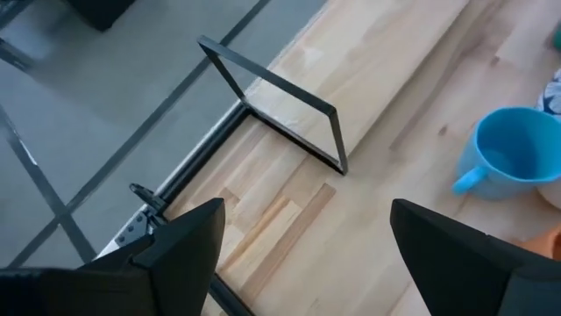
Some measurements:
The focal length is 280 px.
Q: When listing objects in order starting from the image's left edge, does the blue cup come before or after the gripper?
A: after
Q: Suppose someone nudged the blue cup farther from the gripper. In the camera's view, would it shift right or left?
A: right
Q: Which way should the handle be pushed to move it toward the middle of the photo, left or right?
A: left
